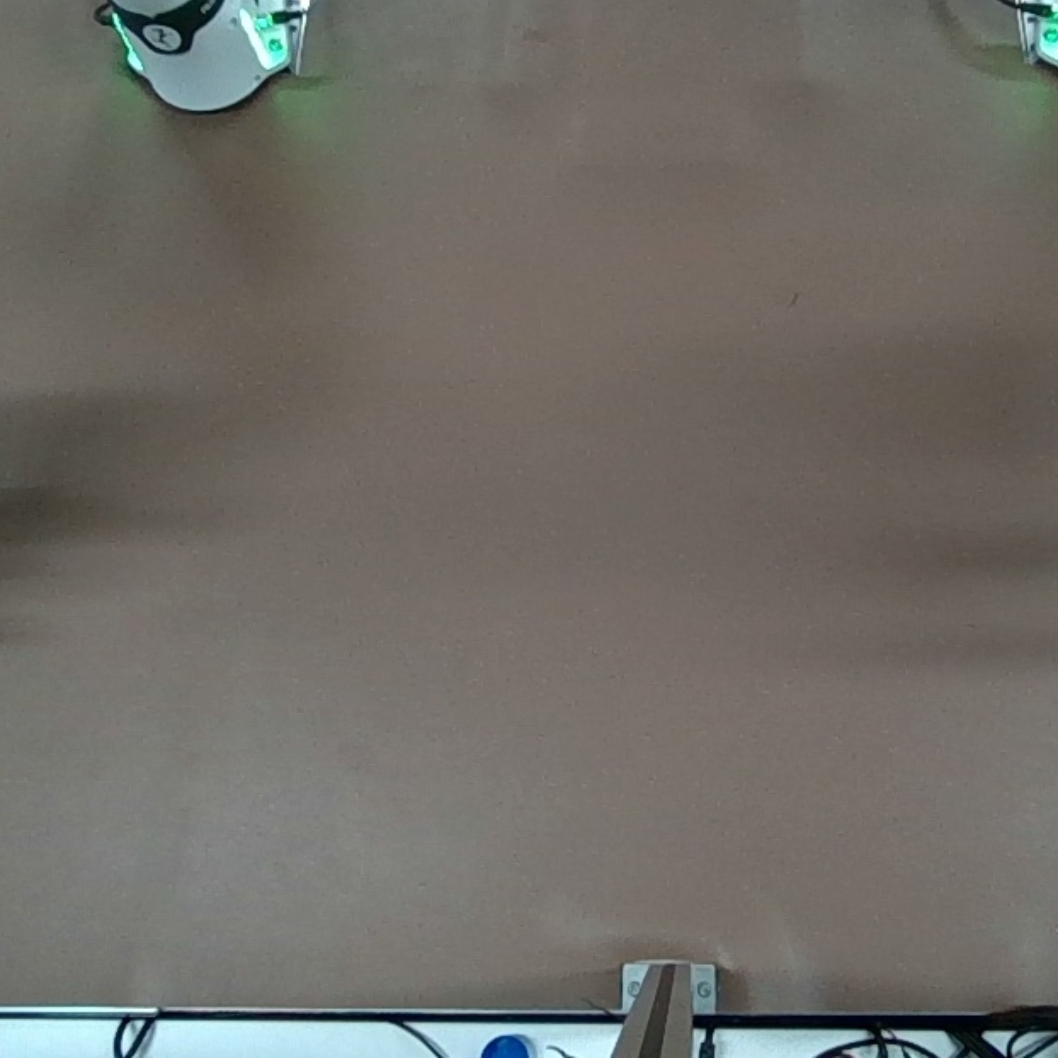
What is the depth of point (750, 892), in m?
0.99
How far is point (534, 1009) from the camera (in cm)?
96.5
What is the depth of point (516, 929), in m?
0.98
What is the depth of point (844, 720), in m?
1.04
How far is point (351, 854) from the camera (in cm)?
101.1
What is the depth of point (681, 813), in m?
1.01
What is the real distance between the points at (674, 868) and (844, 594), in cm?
29.8
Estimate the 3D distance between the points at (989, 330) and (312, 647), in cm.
75.4
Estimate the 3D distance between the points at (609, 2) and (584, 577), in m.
0.70
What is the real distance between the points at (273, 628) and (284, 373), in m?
0.27
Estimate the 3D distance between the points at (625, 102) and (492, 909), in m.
0.86
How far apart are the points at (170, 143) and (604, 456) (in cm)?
63.3
